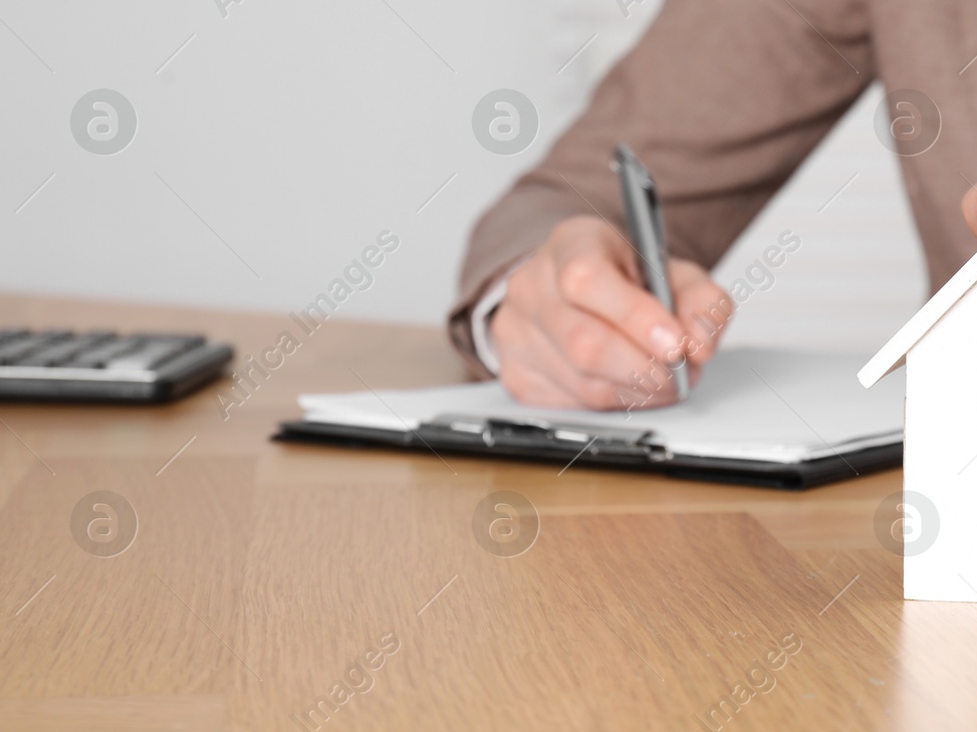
- Tell me the distance from the camera to the silver pen at column 648, row 241. In cm, please. A rough figure will do.
- about 100 centimeters
- How far is the clipboard at column 591, row 450 away from the silver pen at column 648, row 241? In cm, please. A rough figure will do.
- about 14 centimeters
